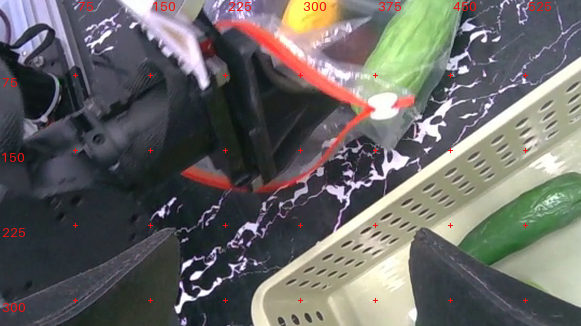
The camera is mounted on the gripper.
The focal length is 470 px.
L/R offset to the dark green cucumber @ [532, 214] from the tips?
right: 0.137 metres

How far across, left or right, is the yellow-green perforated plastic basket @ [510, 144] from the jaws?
right: 0.123 metres

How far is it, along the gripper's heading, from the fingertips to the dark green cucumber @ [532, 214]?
about 0.073 metres

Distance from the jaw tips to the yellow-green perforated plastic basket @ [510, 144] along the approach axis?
about 0.101 metres

